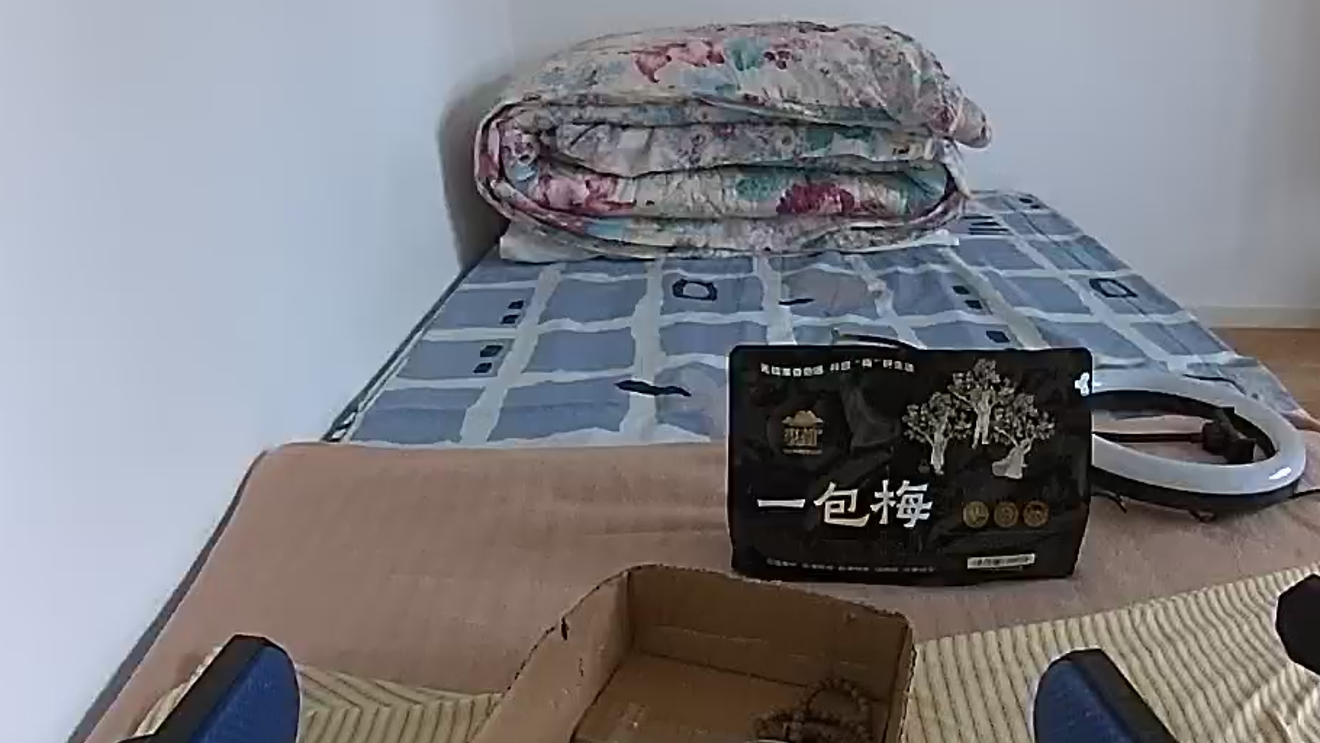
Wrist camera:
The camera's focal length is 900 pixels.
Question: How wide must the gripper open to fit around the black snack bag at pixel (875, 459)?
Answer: Probably around 5.9 in.

